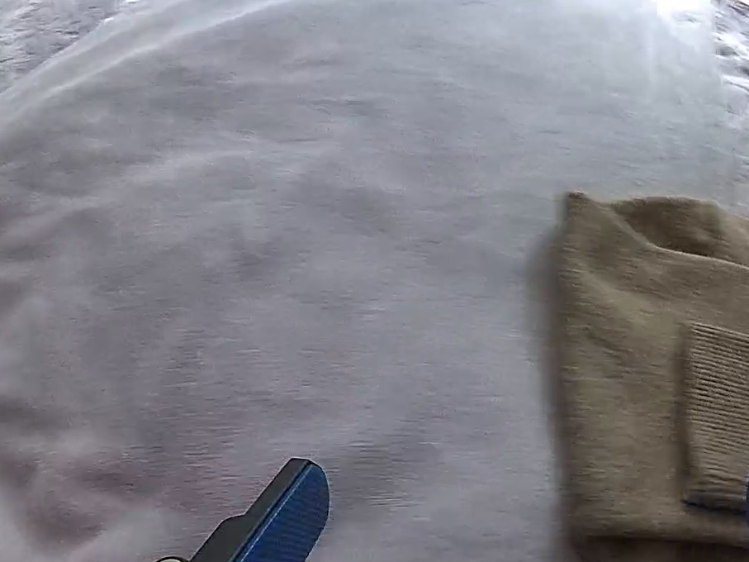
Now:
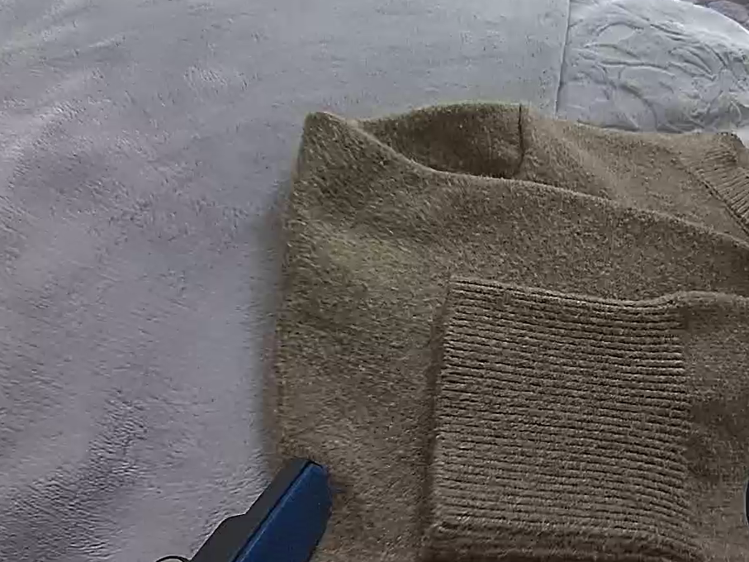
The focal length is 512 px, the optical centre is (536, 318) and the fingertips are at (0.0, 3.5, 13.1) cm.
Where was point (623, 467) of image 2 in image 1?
out of view
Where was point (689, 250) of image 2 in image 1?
out of view
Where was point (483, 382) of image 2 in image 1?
[715, 390]
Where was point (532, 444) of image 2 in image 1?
[746, 432]
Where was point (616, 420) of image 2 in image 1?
out of view
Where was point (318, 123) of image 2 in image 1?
[577, 200]
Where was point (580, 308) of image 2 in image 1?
out of view
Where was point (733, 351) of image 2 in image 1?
out of view
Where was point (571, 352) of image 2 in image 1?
out of view
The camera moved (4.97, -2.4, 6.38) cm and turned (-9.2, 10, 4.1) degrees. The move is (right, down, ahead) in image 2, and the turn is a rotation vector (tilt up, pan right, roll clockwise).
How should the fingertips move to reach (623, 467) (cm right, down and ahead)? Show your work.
In image 1: out of view, so can't triangulate
Estimated depth ≈ 13.9 cm
Right of the camera ≈ 2.5 cm
Down from the camera ≈ 4.2 cm
Offset = (right, down, depth) − fingertips = (2.5, 4.2, 13.9) − (0.0, 3.5, 13.1) = (2.5, 0.7, 0.8) cm
Is that point where the fingertips would close? maybe
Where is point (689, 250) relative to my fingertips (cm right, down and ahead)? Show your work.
In image 1: out of view, so can't triangulate
Estimated depth ≈ 18.4 cm
Right of the camera ≈ 5.7 cm
Down from the camera ≈ -2.6 cm
Offset = (right, down, depth) − fingertips = (5.7, -2.6, 18.4) − (0.0, 3.5, 13.1) = (5.7, -6.1, 5.3) cm
Is that point where the fingertips would close? no
